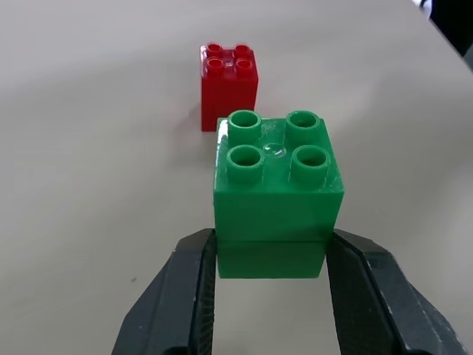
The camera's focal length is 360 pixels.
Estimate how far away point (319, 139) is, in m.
0.094
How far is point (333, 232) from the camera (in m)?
0.094
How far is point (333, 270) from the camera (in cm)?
9.2
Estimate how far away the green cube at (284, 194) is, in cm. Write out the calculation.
True size ≈ 3.1 cm
Edge pixels: (214, 194), (343, 194)
Apparent size = 343 − 214 = 129 px
Distance = focal length × true size / apparent size = 360 × 3.1 / 129 = 8.7 cm
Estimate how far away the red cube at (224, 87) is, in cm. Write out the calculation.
True size ≈ 3.2 cm
Edge pixels: (201, 87), (257, 87)
Apparent size = 257 − 201 = 56 px
Distance = focal length × true size / apparent size = 360 × 3.2 / 56 = 20.6 cm
